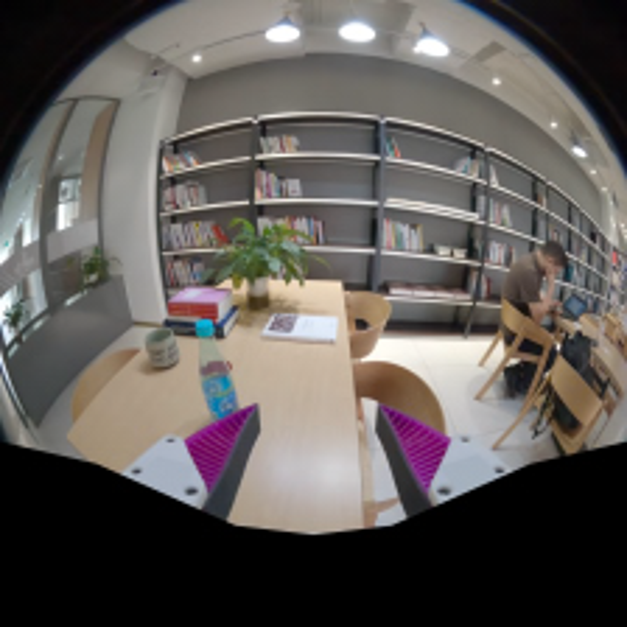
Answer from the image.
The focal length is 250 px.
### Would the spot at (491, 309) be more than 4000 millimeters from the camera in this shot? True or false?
false

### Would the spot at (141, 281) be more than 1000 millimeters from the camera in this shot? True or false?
true

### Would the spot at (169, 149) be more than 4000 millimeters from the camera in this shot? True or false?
false

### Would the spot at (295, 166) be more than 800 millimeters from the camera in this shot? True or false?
true

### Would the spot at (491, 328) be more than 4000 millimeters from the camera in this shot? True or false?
false

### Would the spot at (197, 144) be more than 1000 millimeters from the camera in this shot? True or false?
true

